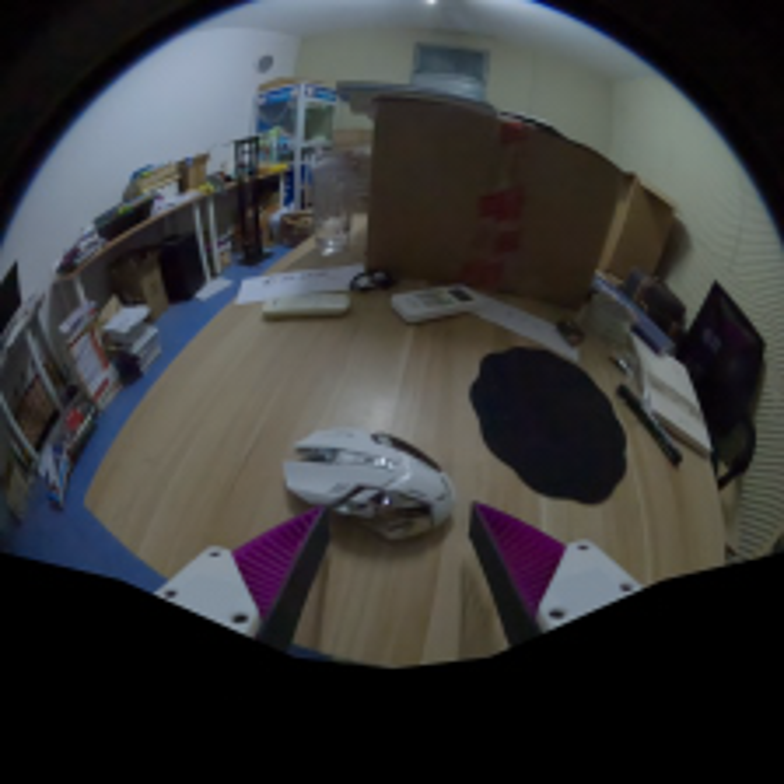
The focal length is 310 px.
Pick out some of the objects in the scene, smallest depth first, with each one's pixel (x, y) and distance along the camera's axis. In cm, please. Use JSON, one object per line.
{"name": "white computer mouse", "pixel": [379, 481], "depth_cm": 19.4}
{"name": "black mouse pad", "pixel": [540, 414], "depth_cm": 29.9}
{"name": "cardboard box", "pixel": [460, 194], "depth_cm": 37.6}
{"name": "white calculator", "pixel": [418, 306], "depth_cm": 40.0}
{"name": "clear plastic bottle", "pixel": [330, 173], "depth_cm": 44.0}
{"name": "white paper sheet", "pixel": [498, 313], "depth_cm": 44.1}
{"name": "white paper sheet", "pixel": [285, 285], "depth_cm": 45.2}
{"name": "black computer tower", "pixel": [183, 274], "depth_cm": 161.6}
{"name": "white paper sheet", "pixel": [218, 285], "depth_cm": 190.0}

